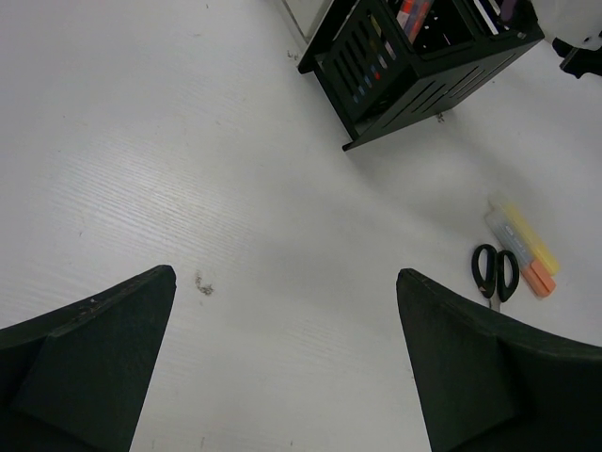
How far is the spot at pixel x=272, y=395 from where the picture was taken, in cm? 30.5 cm
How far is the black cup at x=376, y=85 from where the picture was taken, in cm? 33.0 cm
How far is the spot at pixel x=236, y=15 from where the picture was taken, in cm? 39.7 cm
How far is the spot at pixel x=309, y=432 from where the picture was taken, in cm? 30.7 cm
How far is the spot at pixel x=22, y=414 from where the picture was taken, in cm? 6.8 cm
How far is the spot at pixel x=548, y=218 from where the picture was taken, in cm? 48.1 cm
